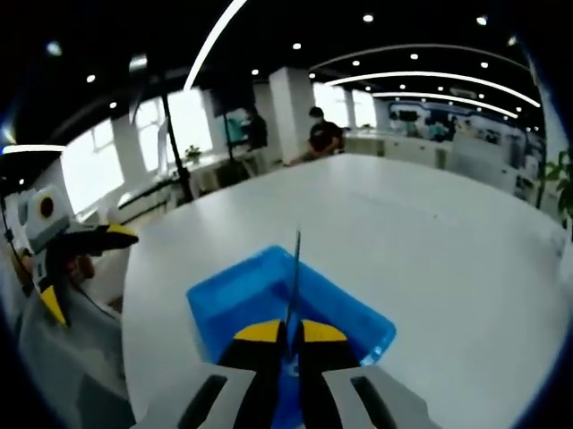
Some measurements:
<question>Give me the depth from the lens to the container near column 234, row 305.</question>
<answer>approximately 21.3 cm</answer>
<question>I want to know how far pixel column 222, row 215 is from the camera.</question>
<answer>approximately 47.4 cm</answer>
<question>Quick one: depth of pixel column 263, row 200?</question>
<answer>approximately 52.5 cm</answer>
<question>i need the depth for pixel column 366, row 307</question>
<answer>approximately 13.5 cm</answer>
